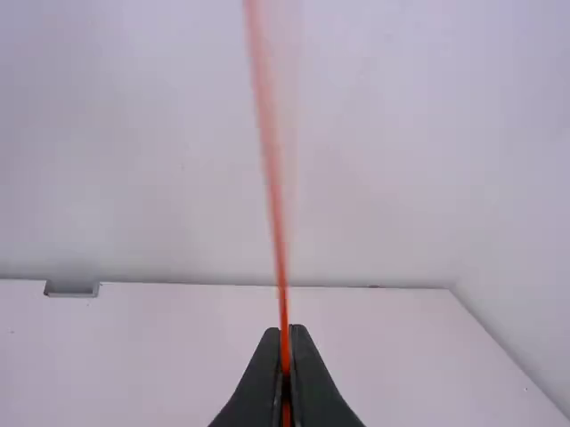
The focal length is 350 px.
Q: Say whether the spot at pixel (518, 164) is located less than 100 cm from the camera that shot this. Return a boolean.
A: true
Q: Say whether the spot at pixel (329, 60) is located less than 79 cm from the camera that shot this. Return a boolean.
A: true
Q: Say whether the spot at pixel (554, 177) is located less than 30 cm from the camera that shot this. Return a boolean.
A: false
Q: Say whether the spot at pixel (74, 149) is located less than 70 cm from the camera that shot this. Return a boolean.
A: true
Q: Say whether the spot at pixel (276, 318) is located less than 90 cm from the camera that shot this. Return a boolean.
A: true
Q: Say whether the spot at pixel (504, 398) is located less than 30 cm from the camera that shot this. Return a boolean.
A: false
